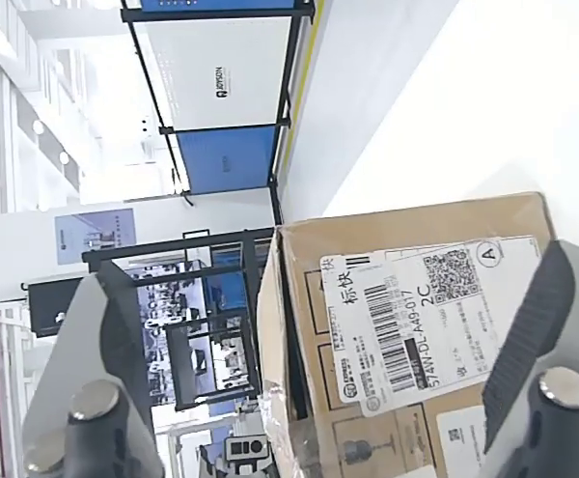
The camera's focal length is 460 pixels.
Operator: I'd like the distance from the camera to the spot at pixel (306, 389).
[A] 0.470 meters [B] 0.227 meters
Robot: B
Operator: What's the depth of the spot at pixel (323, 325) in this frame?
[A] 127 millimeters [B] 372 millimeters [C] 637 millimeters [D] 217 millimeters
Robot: D
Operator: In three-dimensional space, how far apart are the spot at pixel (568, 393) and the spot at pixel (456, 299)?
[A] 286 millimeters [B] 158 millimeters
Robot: B
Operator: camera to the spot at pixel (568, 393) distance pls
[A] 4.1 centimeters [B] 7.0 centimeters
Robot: B
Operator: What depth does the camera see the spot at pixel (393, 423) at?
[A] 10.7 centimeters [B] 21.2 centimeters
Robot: B
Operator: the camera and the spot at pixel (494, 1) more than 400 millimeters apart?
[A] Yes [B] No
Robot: B
